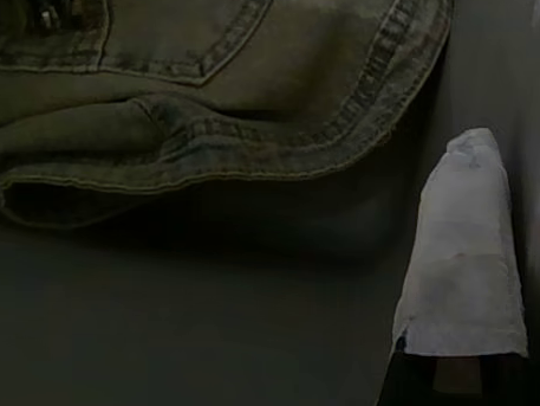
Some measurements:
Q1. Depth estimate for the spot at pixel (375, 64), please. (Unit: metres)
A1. 0.26 m

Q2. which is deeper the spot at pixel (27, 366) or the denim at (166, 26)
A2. The denim at (166, 26)

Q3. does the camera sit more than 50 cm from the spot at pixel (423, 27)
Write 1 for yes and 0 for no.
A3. 0

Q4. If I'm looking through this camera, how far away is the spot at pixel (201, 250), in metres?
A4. 0.27 m

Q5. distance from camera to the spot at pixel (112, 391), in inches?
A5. 8 in

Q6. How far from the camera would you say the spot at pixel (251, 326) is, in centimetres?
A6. 24 cm

